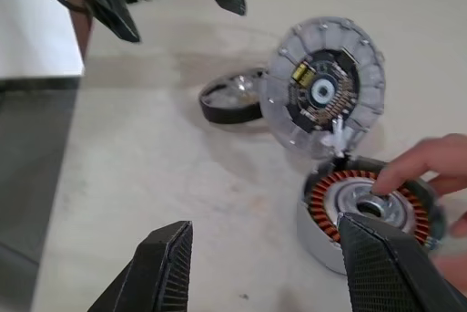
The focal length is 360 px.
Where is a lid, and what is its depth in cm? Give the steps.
Pixel: (322, 83)
Edges: (281, 142), (365, 33)
Apparent size = sqrt((365 - 281)**2 + (142 - 33)**2) = 138 px
Physical size ~ 9.3 cm
Distance = focal length * physical size / apparent size = 360 * 9.3 / 138 = 24.3 cm
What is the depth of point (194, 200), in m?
0.26
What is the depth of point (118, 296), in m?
0.07
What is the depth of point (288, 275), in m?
0.22
